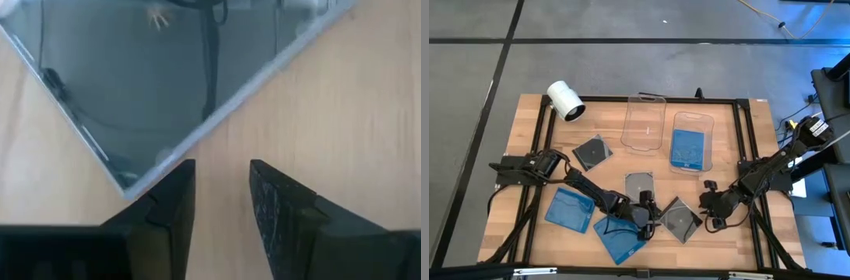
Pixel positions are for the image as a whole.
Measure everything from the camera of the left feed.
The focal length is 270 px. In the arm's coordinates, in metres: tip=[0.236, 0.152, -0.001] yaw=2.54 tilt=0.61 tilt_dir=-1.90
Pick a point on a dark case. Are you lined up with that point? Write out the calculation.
Dark case: pixel (127, 188)
Spot straight below the gripper: (224, 178)
Error right in the picture ≈ -0.044 m
Error up in the picture ≈ -0.005 m
Picture right, in the arm's axes = (cos(yaw), sin(yaw)) = (cos(2.54), sin(2.54)) = (-0.824, 0.566)
Picture up, in the arm's axes = (-sin(yaw), cos(yaw)) = (-0.566, -0.824)
Move = error right × picture right + error up × picture up = -0.044 × (-0.824, 0.566) + (-0.005) × (-0.566, -0.824) = (0.039, -0.021) m
Target = tip + move = (0.236, 0.152) + (0.039, -0.021) = (0.275, 0.131) m
Distance to move = √(0.039² + (-0.021)²) = 0.044 m
Lined up (within 0.02 m)? 0.044 ≥ 0.02, so no
